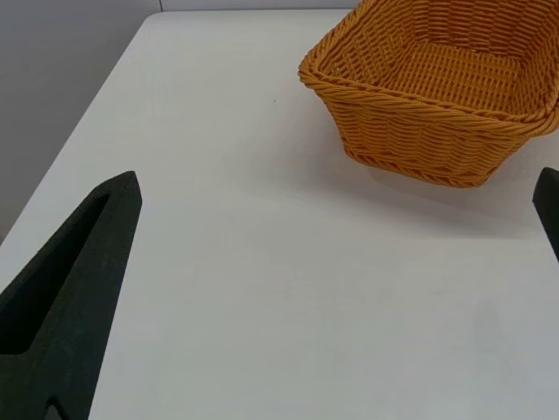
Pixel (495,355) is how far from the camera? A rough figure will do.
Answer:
Around 0.32 m.
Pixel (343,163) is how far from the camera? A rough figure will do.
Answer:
Around 0.46 m.
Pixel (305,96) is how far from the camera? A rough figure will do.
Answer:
Around 0.53 m.
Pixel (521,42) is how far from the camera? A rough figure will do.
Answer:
Around 0.54 m.
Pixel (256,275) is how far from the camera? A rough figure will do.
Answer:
Around 0.37 m.
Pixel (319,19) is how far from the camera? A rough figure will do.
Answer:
Around 0.65 m.
